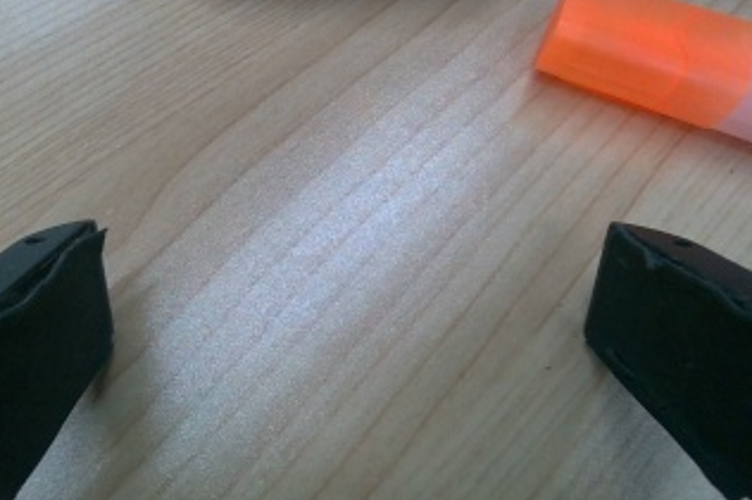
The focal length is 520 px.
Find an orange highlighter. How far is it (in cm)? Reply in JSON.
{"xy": [665, 55], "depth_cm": 10.7}
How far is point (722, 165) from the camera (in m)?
0.114
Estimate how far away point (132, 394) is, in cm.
9.4
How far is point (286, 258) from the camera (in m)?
0.104
